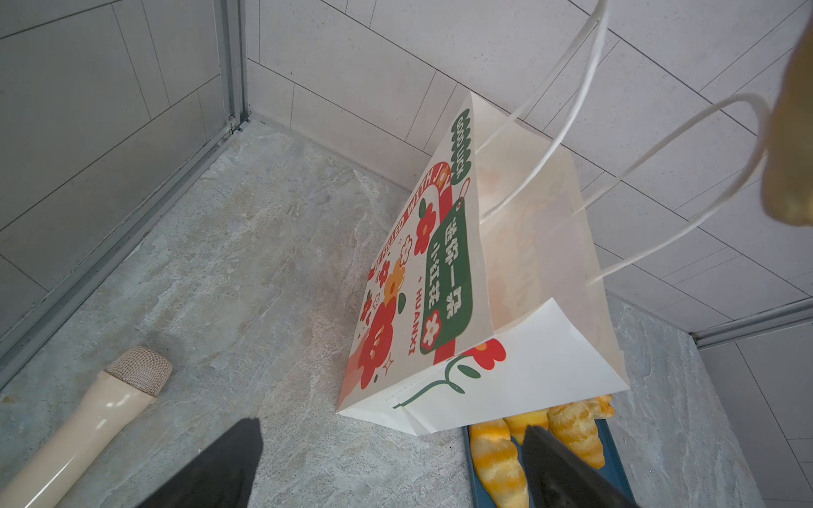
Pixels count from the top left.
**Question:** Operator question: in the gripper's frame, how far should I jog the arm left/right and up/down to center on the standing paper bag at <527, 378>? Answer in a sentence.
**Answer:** Aligning the claw with the standing paper bag at <527, 378> in the gripper's frame takes 0.091 m right and 0.056 m down.

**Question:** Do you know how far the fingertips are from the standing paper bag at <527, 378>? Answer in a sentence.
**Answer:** From the end effector fingertips to the standing paper bag at <527, 378> it is 0.130 m.

